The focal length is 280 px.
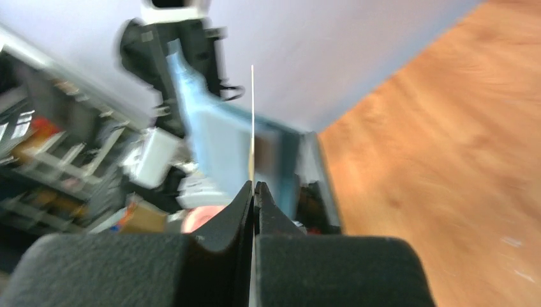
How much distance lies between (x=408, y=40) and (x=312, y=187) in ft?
1.45

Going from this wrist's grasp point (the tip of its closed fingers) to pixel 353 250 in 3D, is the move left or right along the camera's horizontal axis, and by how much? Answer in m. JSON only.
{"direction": "right", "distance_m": 0.016}

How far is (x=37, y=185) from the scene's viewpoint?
380.2 centimetres

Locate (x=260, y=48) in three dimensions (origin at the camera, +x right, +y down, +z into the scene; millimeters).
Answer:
(-19, -263, 696)

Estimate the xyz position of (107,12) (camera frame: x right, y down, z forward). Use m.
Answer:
(-0.374, -0.324, 0.633)

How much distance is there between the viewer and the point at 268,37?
0.68m

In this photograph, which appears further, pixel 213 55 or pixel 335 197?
pixel 335 197

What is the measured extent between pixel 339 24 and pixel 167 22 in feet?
1.68

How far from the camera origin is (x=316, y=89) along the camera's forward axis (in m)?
0.77

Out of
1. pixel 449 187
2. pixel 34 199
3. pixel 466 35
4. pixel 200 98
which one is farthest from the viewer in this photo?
pixel 34 199

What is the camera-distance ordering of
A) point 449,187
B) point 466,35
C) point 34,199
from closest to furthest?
1. point 449,187
2. point 466,35
3. point 34,199

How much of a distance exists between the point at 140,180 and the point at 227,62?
1.210 feet

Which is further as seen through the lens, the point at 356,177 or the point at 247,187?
the point at 356,177

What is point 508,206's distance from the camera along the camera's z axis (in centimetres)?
36.7

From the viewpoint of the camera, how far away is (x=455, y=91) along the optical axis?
531mm

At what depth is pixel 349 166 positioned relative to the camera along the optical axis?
2.101 ft

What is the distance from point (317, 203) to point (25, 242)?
15.242 ft

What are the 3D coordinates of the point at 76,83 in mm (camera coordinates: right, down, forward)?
(-508, -181, 720)

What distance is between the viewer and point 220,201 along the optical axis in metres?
0.58

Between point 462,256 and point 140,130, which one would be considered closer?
point 462,256

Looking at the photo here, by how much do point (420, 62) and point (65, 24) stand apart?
850mm

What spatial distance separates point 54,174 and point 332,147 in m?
4.36

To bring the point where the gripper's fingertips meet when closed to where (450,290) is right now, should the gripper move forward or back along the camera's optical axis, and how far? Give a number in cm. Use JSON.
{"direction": "forward", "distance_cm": 21.7}

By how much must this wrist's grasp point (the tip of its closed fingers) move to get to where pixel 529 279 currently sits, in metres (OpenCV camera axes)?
(0.309, 0.128, 0.167)

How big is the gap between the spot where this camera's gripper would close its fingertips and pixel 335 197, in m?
0.51

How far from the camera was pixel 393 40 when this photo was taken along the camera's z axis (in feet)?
2.26

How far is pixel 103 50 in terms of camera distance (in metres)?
0.69
